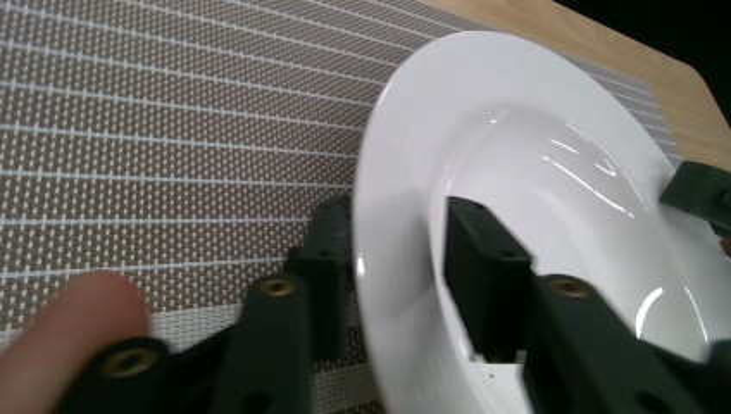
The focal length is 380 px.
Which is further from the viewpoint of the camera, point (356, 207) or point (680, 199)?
point (680, 199)

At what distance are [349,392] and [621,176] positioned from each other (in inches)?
6.56

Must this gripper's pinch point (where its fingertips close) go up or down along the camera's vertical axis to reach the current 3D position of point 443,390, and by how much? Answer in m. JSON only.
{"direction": "down", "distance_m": 0.032}

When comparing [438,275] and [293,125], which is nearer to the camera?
[438,275]

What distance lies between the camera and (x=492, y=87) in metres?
0.149

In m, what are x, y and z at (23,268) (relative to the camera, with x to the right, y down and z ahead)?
(-0.081, 0.014, 0.087)

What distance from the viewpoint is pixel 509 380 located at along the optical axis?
128 millimetres

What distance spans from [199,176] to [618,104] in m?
0.204

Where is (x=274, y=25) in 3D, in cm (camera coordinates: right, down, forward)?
(-3.7, -7.4, 15.1)

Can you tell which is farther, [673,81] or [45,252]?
[673,81]

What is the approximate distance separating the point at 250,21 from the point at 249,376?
0.139 meters

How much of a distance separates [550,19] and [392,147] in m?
0.268

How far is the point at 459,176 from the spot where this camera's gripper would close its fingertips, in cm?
4.8

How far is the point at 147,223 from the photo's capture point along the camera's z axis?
0.103 meters

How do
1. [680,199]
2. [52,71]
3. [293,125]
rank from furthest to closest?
1. [680,199]
2. [293,125]
3. [52,71]

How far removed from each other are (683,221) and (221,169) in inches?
8.66

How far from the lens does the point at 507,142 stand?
0.168m

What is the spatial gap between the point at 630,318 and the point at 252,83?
0.200 meters

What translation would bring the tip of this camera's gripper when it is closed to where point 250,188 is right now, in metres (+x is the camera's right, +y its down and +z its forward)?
(-0.047, -0.013, 0.008)

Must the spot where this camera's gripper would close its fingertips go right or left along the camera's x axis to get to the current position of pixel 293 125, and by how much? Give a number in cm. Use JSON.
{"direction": "left", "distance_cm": 3.6}

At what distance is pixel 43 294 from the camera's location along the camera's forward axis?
88 mm

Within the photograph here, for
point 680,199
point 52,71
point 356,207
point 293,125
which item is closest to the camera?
point 356,207

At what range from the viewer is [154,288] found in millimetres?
98

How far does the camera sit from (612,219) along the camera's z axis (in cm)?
18.8

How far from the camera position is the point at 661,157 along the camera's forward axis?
0.198 metres

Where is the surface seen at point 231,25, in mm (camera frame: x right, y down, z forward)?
(-51, -69, 141)

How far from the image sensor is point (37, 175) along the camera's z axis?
95 millimetres
